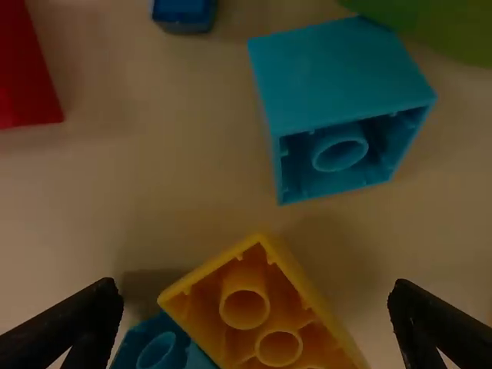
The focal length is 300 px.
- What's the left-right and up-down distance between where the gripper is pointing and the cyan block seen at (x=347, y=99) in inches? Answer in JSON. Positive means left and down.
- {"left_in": -0.7, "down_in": -2.5}
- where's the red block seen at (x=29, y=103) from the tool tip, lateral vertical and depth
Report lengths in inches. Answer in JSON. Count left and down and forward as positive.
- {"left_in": 2.2, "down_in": -2.3, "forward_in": 0.2}
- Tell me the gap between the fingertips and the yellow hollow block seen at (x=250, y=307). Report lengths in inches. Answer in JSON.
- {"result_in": 0.5}
